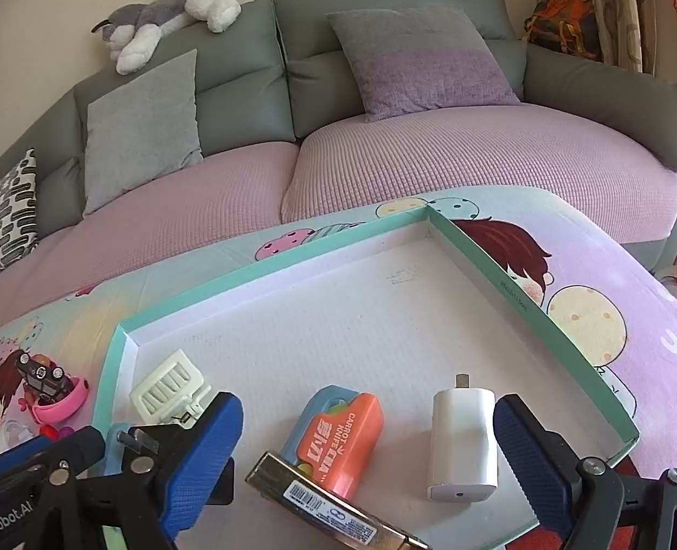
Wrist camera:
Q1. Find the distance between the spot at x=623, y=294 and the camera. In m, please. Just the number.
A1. 0.176

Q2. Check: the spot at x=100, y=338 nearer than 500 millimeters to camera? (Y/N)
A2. Y

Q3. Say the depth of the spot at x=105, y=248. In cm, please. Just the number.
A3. 49.6

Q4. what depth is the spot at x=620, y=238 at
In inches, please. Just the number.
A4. 17.0

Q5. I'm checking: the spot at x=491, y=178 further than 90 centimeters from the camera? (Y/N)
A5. N

